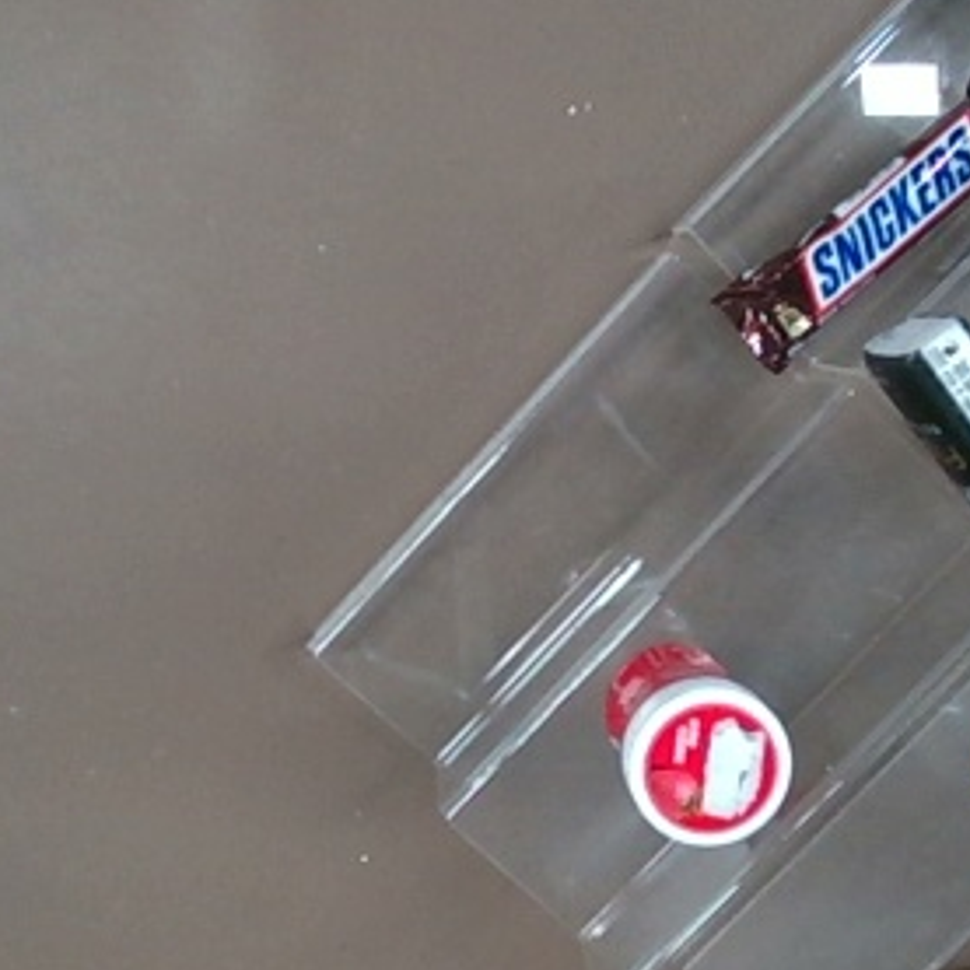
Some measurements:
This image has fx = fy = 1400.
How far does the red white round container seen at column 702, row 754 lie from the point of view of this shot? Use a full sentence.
The red white round container seen at column 702, row 754 is at a depth of 401 mm.
